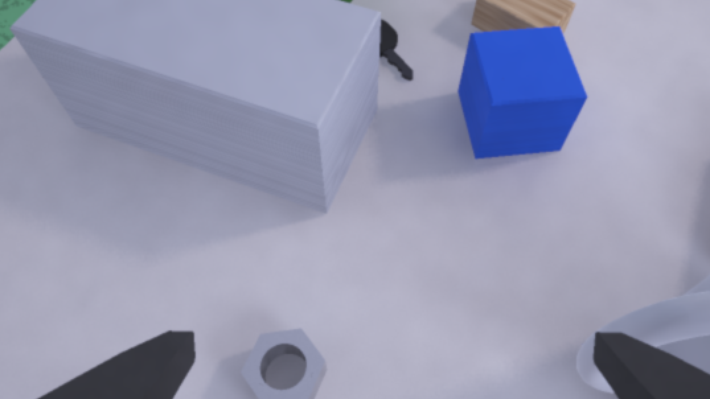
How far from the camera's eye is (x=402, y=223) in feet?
0.830

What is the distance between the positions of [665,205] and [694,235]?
1.7 cm

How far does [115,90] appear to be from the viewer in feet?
0.771

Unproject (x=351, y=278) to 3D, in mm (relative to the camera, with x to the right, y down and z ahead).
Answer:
(-2, 32, 241)

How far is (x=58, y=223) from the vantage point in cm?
25.5

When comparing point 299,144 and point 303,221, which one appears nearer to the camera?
point 299,144

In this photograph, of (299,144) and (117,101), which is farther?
(117,101)

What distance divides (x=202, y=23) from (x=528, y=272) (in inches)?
6.36

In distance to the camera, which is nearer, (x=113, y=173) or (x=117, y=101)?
(x=117, y=101)

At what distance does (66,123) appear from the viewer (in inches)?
11.06

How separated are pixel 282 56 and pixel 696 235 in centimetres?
18.8

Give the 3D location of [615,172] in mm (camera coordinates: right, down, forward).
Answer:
(118, -12, 265)

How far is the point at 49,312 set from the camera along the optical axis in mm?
235

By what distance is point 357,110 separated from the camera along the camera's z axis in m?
0.246

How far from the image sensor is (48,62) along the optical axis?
0.779ft

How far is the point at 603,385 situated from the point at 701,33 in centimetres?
22.1

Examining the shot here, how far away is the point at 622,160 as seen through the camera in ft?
0.881
